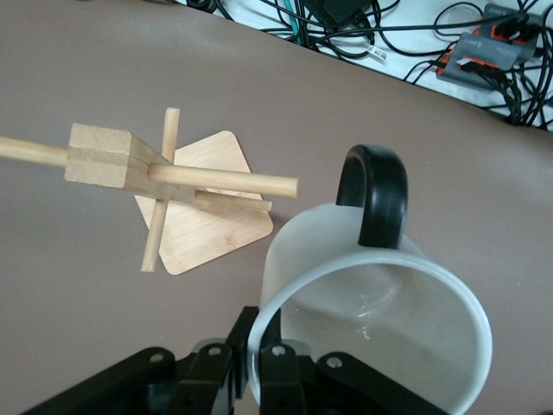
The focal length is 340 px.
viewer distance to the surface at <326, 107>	49.7 centimetres
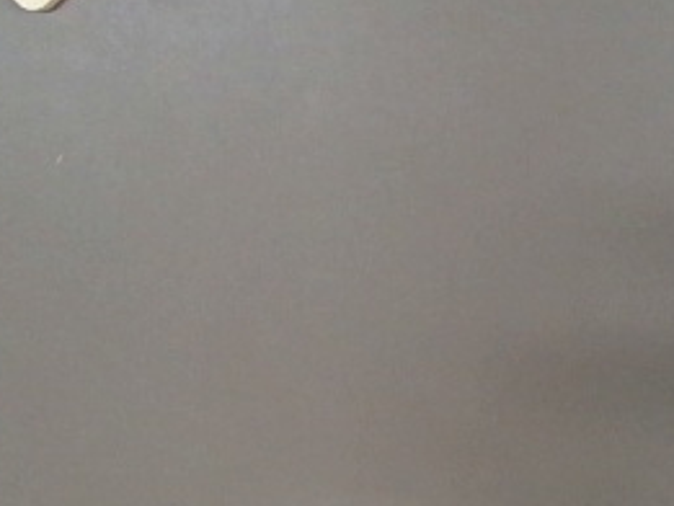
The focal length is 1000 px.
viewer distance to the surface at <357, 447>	64.3 centimetres
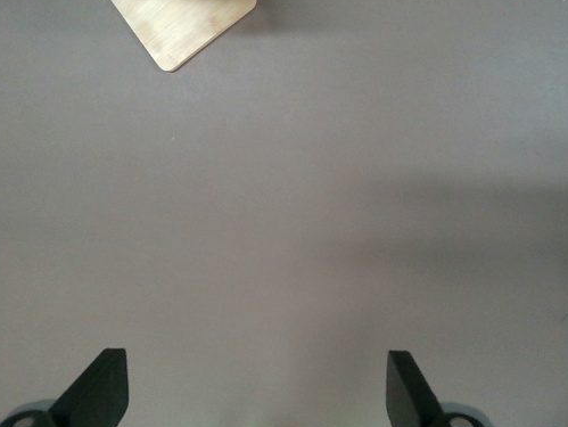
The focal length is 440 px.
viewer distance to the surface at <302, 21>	57.8 centimetres
